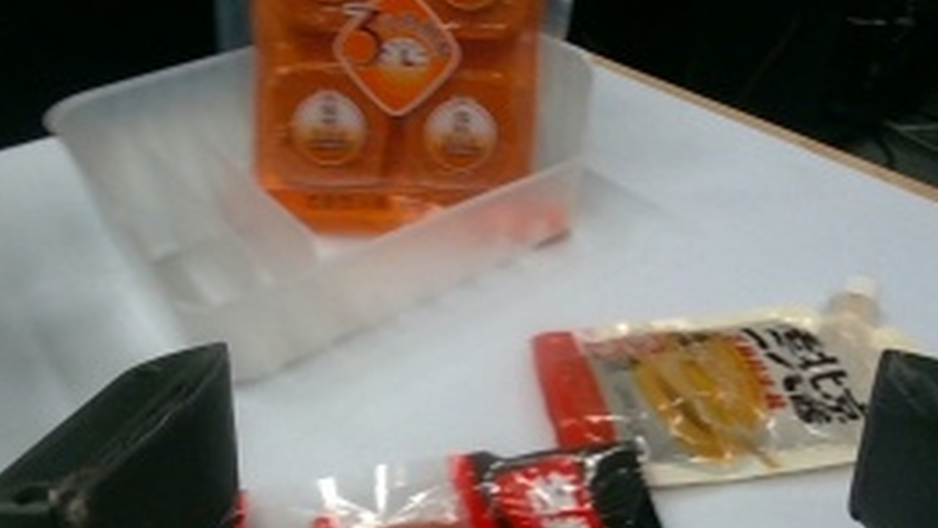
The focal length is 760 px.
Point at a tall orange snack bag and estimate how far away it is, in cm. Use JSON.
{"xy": [393, 12], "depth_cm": 37.5}
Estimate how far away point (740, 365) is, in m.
0.312
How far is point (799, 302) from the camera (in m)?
0.368
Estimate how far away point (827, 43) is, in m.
1.460
